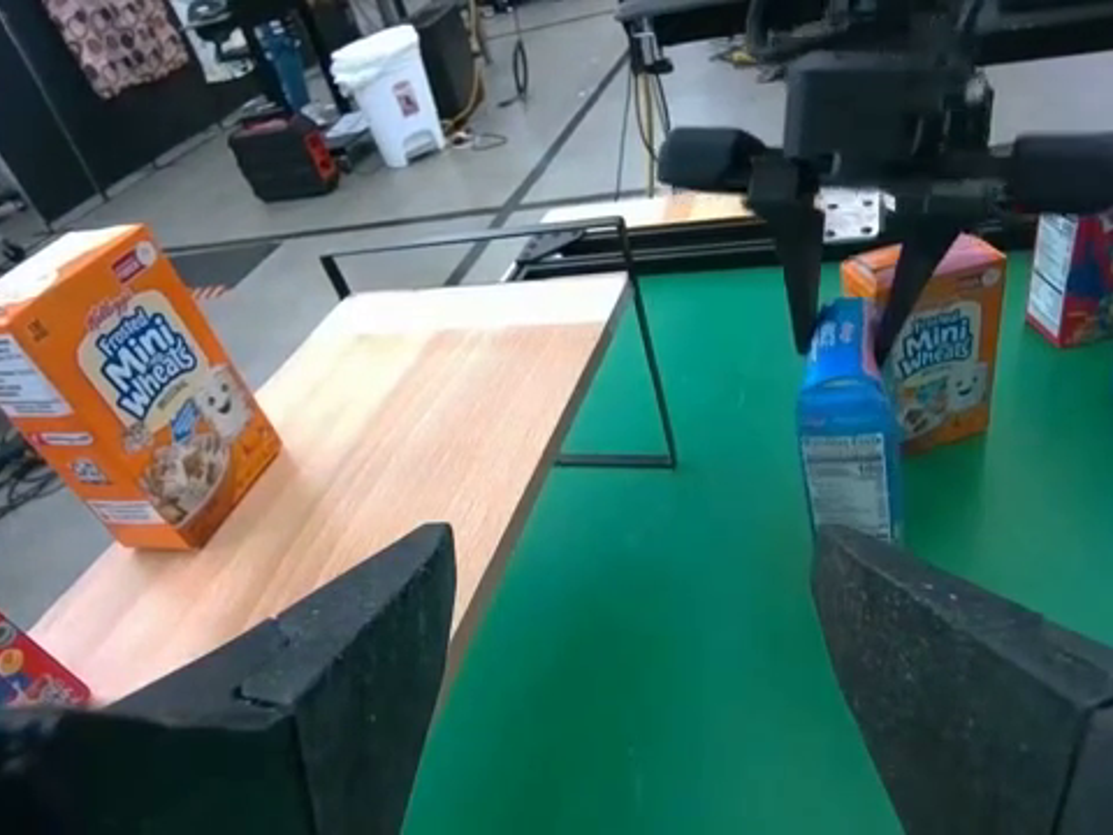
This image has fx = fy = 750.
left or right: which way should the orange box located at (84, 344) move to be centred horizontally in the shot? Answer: right
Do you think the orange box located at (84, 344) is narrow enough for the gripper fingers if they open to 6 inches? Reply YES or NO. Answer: YES
